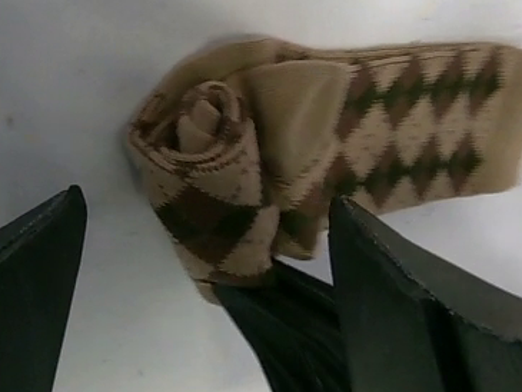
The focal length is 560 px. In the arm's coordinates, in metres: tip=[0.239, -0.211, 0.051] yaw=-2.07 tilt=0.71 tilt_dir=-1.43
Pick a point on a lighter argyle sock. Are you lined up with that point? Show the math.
Lighter argyle sock: pixel (245, 150)
Spot straight below the gripper: (164, 167)
Error right in the picture ≈ 0.023 m
Error up in the picture ≈ 0.004 m
Picture right, in the arm's axes = (cos(yaw), sin(yaw)) = (cos(-2.07), sin(-2.07)) = (-0.479, -0.878)
Picture up, in the arm's axes = (-sin(yaw), cos(yaw)) = (0.878, -0.479)
Move = error right · picture right + error up · picture up = 0.023 · (-0.479, -0.878) + 0.004 · (0.878, -0.479) = (-0.008, -0.022) m
Target = tip + move = (0.239, -0.211) + (-0.008, -0.022) = (0.231, -0.233) m
Distance to move = √((-0.008)² + (-0.022)²) = 0.023 m
Lined up (within 0.02 m)? 0.023 ≥ 0.02, so no
